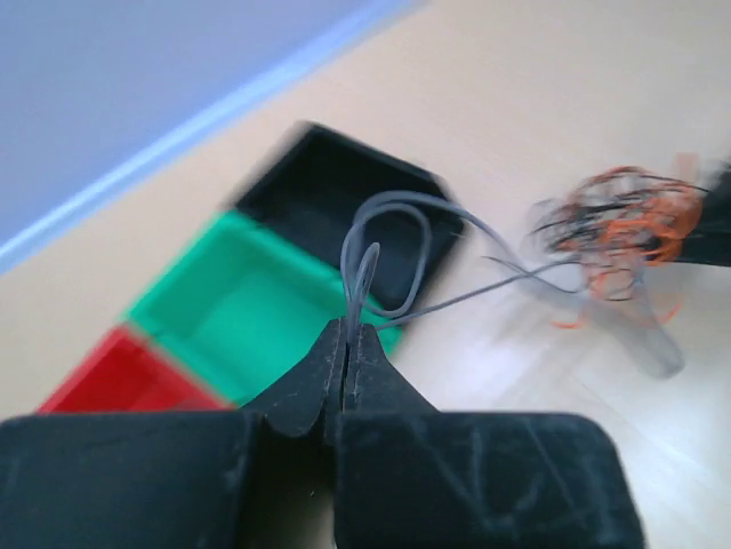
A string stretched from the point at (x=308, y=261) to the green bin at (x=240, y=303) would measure eleven centimetres.
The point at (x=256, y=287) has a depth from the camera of forty-four centimetres.
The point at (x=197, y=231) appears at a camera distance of fifty centimetres.
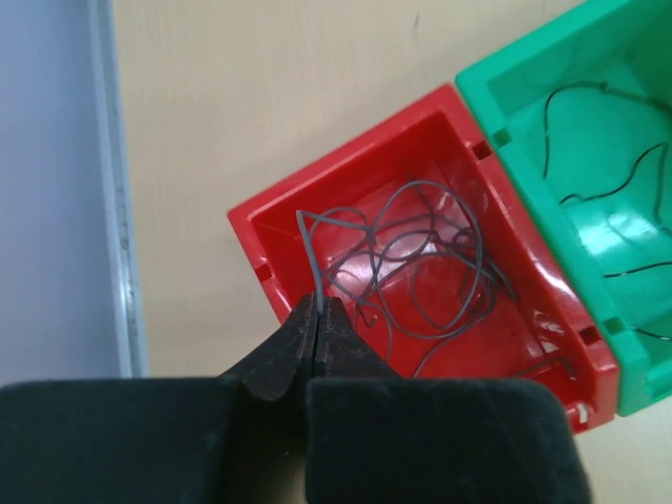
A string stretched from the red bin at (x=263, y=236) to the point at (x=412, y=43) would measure seventeen centimetres.
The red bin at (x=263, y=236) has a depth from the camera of twenty centimetres.
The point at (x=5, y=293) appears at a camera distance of twenty-four centimetres.
